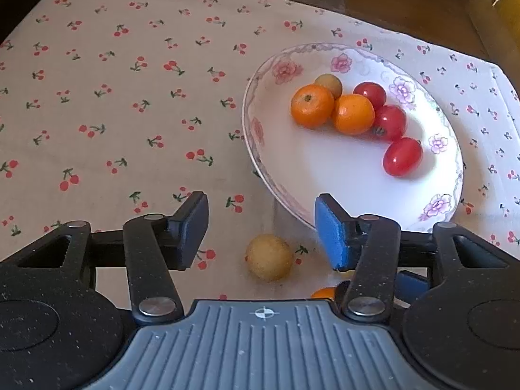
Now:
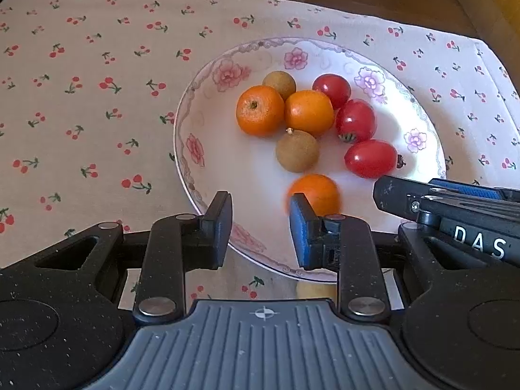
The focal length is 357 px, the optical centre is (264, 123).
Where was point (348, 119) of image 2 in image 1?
[384, 121]
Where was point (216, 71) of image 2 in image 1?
[275, 66]
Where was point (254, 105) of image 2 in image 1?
[307, 99]
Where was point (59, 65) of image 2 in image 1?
[123, 44]
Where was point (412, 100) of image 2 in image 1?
[438, 109]
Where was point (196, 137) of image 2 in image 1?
[258, 120]
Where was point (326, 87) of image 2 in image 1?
[365, 92]
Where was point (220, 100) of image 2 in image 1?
[277, 91]
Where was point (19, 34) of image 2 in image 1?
[81, 11]
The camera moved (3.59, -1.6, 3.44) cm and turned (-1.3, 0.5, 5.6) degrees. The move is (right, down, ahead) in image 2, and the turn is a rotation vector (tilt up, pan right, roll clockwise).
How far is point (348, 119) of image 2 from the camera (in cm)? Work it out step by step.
In image 1: (384, 121)
Lens distortion: too large to triangulate
Depth: about 24.3 cm
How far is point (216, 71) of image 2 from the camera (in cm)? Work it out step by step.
In image 1: (275, 66)
Lens distortion: small
Corrected for the turn = (275, 66) rotated by (1.3, -0.5, -5.6) degrees = (266, 57)
Disparity in x = 266 - 216 = 50 px
Pixels from centre = 266 - 264 = 2 px
Depth = (focal length * move right - pixels from centre * move ahead) / disparity = (357 * 3.59 - 2 * 3.44) / 50 = (1281.63 - 6.88) / 50 = 1274.75 / 50 = 25.5 cm
